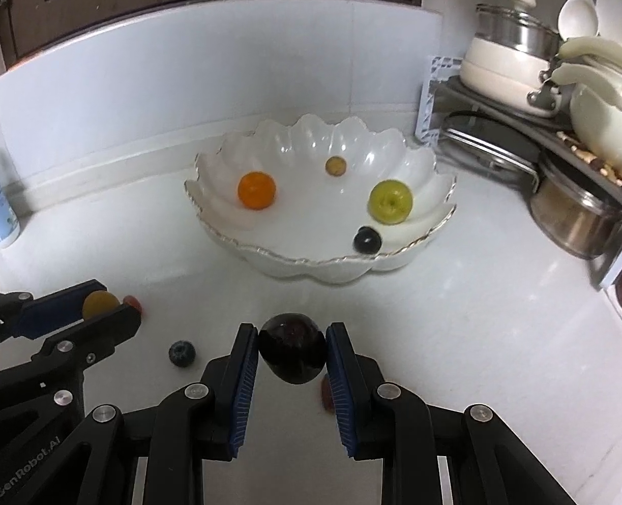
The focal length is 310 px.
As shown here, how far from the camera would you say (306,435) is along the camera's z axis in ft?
0.628

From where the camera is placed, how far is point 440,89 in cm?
41.8

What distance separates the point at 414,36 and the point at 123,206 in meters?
0.542

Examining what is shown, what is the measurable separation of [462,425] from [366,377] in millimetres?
33

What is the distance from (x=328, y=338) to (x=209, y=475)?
0.149 m

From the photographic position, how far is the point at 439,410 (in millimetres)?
75

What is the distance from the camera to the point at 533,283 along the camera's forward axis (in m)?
0.289

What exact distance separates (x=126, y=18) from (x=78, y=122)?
17.9 centimetres

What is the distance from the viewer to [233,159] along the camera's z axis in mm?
369

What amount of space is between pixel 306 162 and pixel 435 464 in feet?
1.306

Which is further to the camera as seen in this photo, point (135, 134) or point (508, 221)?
point (135, 134)

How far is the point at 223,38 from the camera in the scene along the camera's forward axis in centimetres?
35.1

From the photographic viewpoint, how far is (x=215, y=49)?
14.07 inches

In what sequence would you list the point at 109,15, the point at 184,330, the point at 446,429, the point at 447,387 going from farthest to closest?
1. the point at 109,15
2. the point at 184,330
3. the point at 447,387
4. the point at 446,429

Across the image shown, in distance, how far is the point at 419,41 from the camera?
0.435 metres

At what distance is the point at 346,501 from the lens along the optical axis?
0.155 metres

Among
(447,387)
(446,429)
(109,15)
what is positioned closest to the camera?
(446,429)

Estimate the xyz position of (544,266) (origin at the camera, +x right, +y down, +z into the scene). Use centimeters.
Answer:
(29.0, 1.9, 30.8)

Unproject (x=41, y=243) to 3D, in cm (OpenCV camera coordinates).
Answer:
(-38.2, -1.1, 32.5)

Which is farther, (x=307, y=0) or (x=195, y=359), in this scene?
(x=307, y=0)

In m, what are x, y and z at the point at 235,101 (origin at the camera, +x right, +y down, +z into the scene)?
(-0.111, -0.228, 0.424)

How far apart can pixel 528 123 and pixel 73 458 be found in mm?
482

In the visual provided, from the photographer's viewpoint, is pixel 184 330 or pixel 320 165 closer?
pixel 184 330
